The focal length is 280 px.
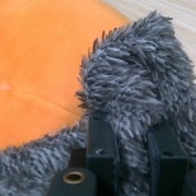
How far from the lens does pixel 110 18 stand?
5.58 inches

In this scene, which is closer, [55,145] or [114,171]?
[114,171]

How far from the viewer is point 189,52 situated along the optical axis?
9.02 inches

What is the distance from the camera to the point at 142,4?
0.296 m

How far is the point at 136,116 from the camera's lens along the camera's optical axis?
8.7 centimetres

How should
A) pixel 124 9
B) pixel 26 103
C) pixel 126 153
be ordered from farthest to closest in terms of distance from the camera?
pixel 124 9 > pixel 26 103 > pixel 126 153

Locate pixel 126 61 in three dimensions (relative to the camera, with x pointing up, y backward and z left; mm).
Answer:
(12, -92, -9)

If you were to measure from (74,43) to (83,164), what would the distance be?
6.7 centimetres

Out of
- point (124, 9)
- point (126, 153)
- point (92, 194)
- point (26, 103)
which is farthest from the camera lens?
point (124, 9)

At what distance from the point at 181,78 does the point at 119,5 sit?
23.3cm

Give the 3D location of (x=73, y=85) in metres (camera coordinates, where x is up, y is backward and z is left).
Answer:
(0.005, -0.120, 0.011)

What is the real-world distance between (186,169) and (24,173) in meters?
0.053

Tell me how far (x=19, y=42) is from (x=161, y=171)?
104 millimetres

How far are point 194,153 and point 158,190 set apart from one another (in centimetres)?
2.5

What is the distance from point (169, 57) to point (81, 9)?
0.229ft

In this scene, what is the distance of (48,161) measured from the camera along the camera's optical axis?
0.311ft

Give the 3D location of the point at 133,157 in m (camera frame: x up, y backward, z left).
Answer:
(-0.018, -0.083, -0.011)

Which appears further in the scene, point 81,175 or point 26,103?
point 26,103

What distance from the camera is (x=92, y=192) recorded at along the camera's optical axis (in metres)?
0.062

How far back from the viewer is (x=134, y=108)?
8.8 cm

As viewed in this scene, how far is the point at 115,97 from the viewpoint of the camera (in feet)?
0.297

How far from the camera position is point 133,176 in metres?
0.081

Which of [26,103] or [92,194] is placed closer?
[92,194]
